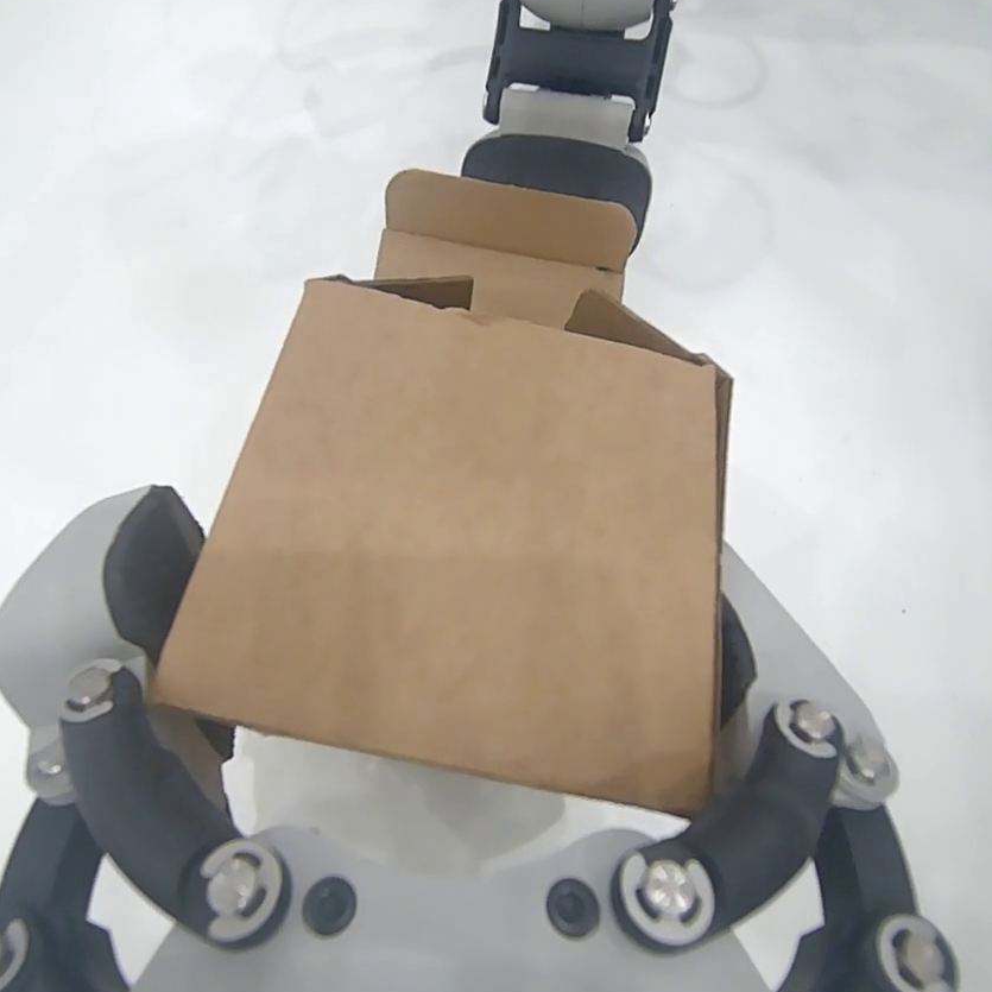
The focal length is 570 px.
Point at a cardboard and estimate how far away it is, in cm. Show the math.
Pixel: (463, 547)
Edge pixels: (250, 431), (719, 525)
Size in pixels = sqrt((719 - 250)^2 + (525 - 431)^2) = 478 px
Actual size: about 8.2 cm
Distance = focal length * actual size / size in pixels = 570 * 8.2 / 478 = 9.8 cm
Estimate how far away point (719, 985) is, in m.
0.05
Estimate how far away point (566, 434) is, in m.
0.10
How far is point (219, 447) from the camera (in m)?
0.19
